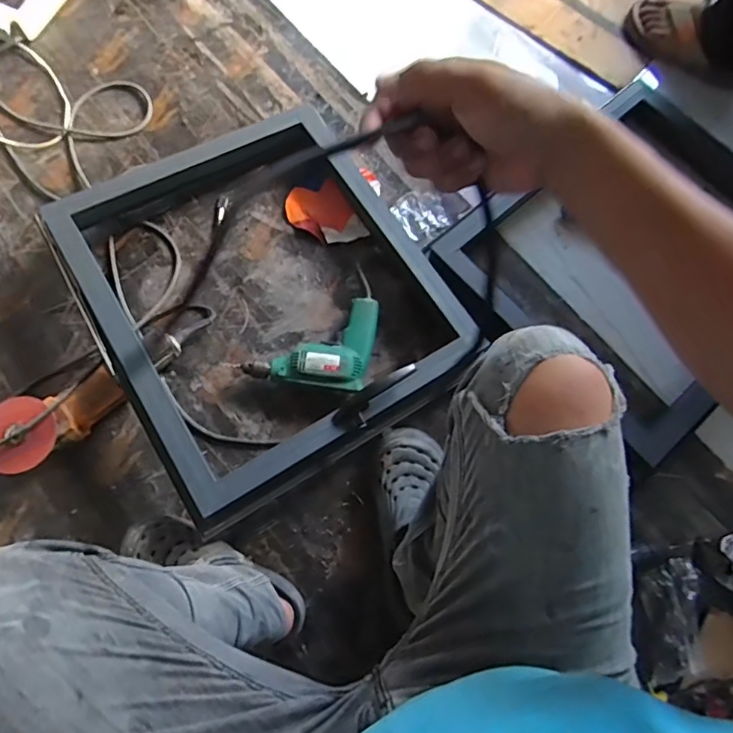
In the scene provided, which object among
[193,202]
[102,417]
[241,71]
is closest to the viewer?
[102,417]

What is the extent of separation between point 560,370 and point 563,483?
0.284ft

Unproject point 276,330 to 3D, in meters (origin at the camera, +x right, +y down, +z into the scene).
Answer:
(-0.149, -0.059, 0.881)

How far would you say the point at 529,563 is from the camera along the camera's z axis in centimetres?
41.7

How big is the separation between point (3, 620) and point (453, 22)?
4.282ft

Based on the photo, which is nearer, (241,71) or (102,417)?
(102,417)

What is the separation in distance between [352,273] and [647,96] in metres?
0.642

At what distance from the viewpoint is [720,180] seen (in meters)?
0.981

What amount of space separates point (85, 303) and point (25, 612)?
1.743ft

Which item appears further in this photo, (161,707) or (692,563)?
(692,563)

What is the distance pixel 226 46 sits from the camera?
1035 mm

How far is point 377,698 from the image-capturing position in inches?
16.78

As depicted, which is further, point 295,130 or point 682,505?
point 295,130

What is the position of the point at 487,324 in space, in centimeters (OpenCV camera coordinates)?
(18.7, -6.6, 81.9)

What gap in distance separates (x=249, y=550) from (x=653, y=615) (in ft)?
1.925

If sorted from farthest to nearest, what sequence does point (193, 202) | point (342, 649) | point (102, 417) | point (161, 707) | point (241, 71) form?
point (241, 71) → point (193, 202) → point (102, 417) → point (342, 649) → point (161, 707)

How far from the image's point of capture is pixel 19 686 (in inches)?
12.78

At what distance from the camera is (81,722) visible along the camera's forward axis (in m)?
0.334

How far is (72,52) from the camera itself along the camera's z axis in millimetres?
1024

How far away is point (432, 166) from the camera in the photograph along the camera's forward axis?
0.347 metres

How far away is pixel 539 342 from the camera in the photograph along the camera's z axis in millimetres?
431

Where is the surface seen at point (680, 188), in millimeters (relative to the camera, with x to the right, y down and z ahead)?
(179, -101, 302)

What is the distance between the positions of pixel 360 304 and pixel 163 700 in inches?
23.54
